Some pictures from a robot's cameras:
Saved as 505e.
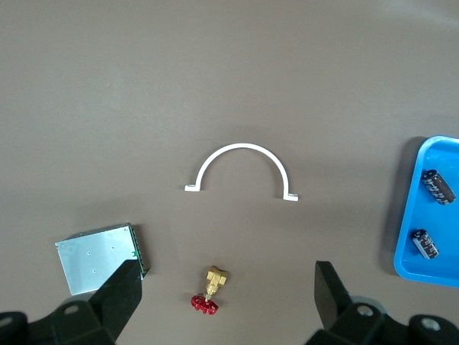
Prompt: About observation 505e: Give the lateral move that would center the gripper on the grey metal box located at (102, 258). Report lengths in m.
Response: 0.237 left

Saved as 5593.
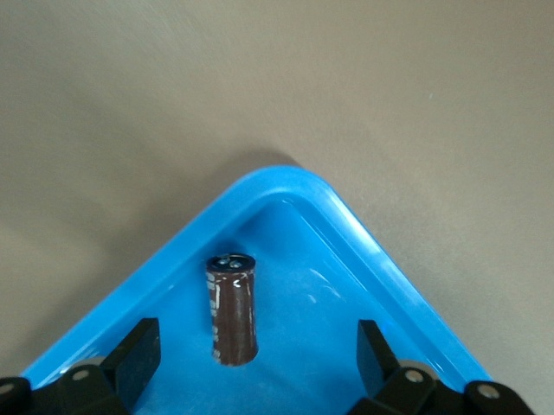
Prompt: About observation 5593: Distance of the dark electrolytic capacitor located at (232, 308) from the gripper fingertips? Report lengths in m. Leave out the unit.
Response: 0.025

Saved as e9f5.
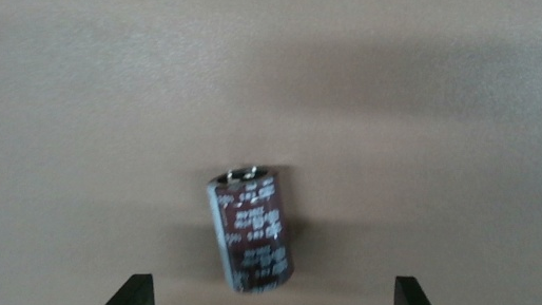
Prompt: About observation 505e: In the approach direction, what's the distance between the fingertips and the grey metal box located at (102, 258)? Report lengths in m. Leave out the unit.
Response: 0.330

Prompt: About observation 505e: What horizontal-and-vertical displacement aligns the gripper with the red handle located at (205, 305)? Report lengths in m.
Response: 0.063 left, then 0.216 down

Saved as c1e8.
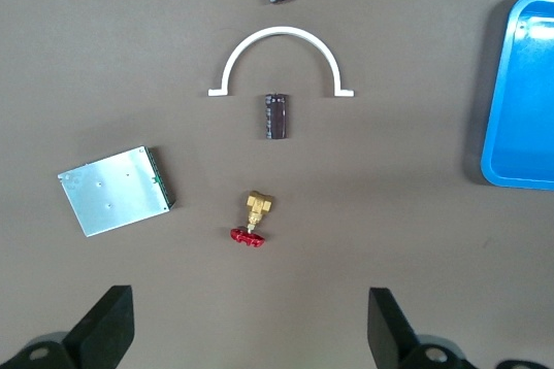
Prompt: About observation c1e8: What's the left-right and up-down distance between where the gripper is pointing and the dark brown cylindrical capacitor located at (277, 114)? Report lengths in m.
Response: 0.011 right, then 0.087 up

